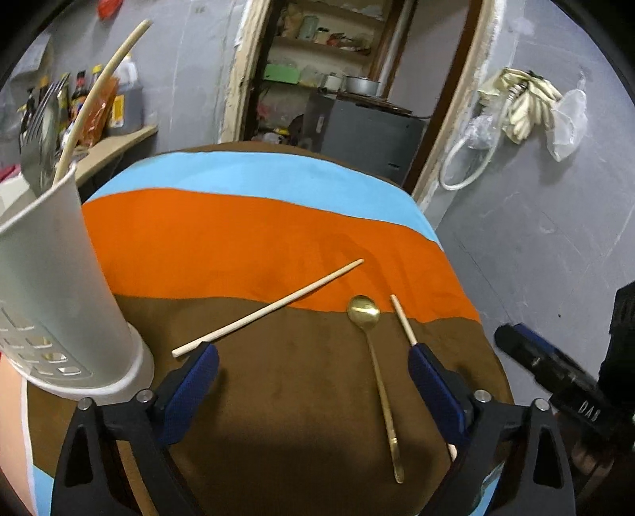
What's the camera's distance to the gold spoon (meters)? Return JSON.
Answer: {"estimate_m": 0.169}
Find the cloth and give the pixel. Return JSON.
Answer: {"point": [258, 238]}
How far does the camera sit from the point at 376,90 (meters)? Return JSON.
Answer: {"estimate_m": 1.056}
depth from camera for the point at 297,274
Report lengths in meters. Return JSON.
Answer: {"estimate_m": 0.213}
